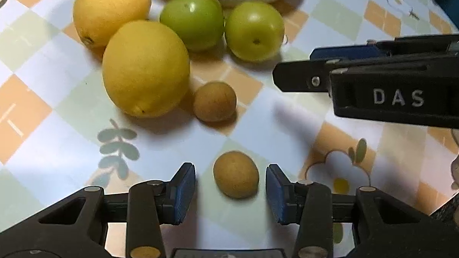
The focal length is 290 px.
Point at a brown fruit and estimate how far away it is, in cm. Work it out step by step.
Position in the image: (236, 172)
Edges: (214, 179), (257, 170)
Span in pixels = sqrt((257 - 214)^2 + (179 - 170)^2) = 44 px
Real span ≈ 2.5 cm
Depth = focal length * real span / span in pixels = 290 * 2.5 / 44 = 16.5 cm
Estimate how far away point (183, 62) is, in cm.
16.5
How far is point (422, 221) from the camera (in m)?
0.064
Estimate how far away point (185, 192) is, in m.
0.122
